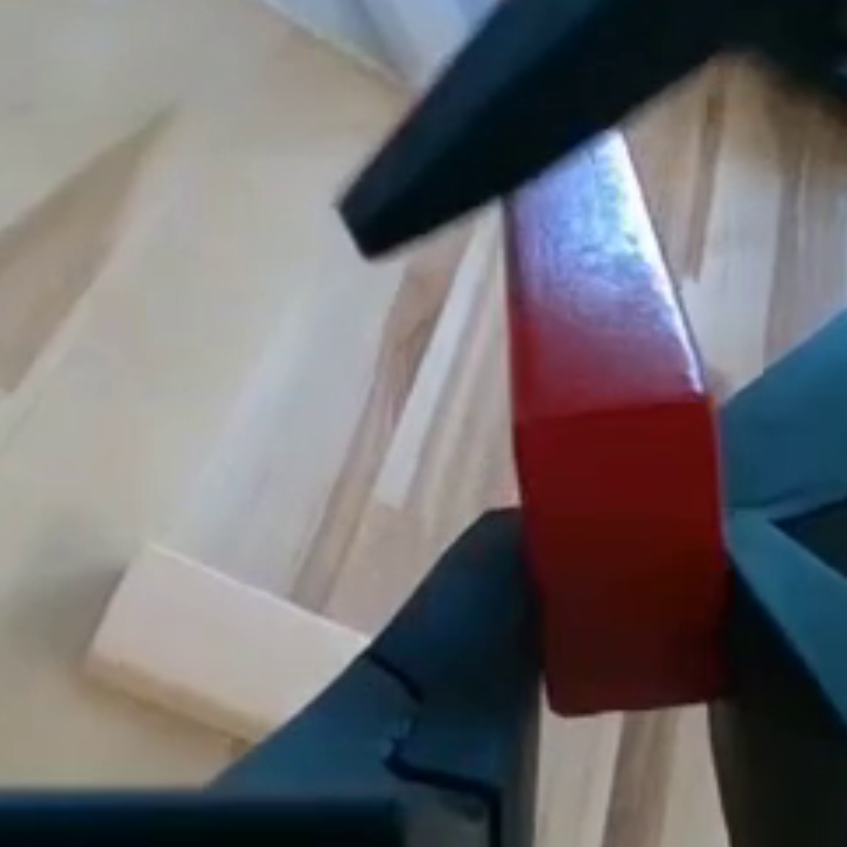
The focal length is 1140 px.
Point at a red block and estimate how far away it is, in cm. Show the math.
Pixel: (617, 470)
Edge pixels: (516, 433), (712, 415)
Size in the image = sqrt((712 - 516)**2 + (433 - 415)**2) = 197 px
Physical size ~ 1.4 cm
Depth = focal length * physical size / size in the image = 1140 * 1.4 / 197 = 8.1 cm
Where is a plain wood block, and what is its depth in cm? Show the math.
Pixel: (208, 645)
Edge pixels: (197, 718), (252, 589)
Size in the image = sqrt((252 - 197)**2 + (718 - 589)**2) = 140 px
Physical size ~ 3.1 cm
Depth = focal length * physical size / size in the image = 1140 * 3.1 / 140 = 25.2 cm
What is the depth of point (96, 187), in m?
0.333
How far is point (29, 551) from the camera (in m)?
0.266
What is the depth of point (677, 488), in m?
0.085
